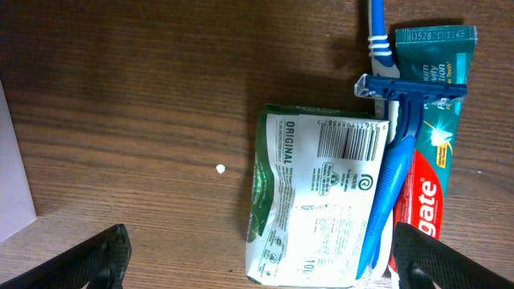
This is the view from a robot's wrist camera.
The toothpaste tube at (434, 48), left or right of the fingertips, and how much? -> Approximately 82 millimeters to the right.
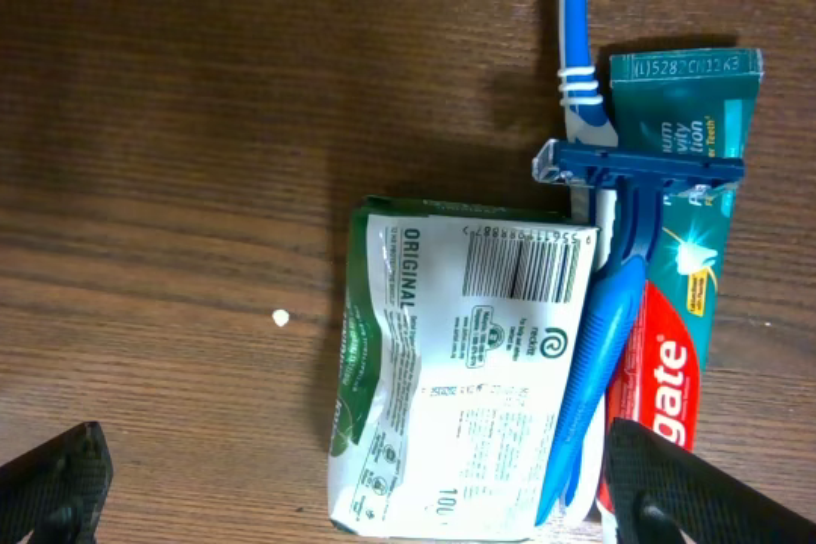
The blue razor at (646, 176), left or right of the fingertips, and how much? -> Approximately 67 millimeters to the right.
